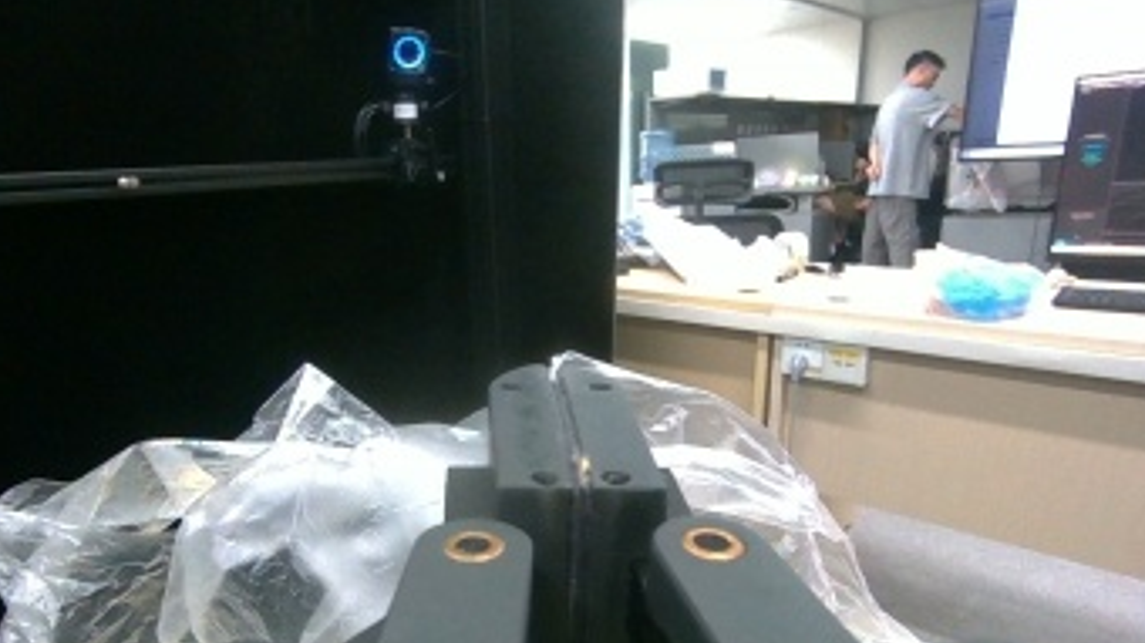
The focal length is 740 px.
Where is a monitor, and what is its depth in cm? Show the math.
Location: (1123, 217)
Opposite edges: (1123, 75), (1123, 277)
Size in pixels = 277 - 75 = 202 px
Real size ≈ 38.9 cm
Distance = focal length · real size / size in pixels = 740 · 38.9 / 202 = 142.5 cm
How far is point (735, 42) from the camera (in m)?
5.42
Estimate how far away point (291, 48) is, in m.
1.20
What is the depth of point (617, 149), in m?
1.28
